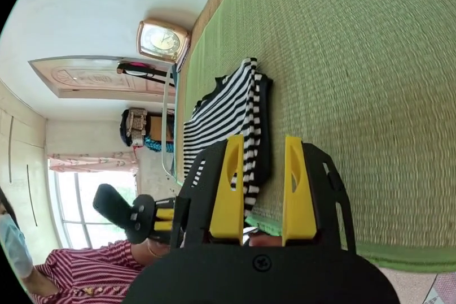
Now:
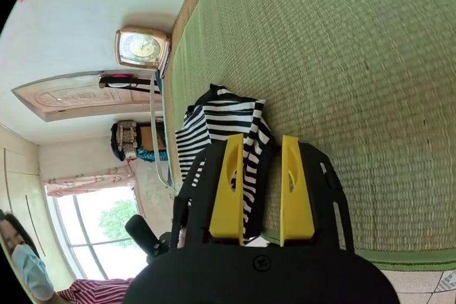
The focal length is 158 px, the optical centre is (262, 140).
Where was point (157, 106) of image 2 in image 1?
[170, 98]
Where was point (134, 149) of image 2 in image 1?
[141, 136]
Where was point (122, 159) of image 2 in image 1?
[129, 144]
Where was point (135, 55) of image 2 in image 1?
[155, 46]
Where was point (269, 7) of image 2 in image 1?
[278, 19]
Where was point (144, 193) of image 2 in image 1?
[145, 181]
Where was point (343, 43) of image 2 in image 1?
[331, 54]
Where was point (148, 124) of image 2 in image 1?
[159, 114]
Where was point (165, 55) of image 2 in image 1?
[183, 50]
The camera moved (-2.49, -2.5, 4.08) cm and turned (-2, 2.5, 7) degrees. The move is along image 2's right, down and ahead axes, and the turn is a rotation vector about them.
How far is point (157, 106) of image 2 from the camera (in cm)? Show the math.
In image 1: (170, 98)
Lens distortion: too large to triangulate
Depth ≈ 234.1 cm
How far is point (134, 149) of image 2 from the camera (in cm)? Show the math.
In image 1: (141, 136)
Lens distortion: too large to triangulate
Depth ≈ 231.3 cm
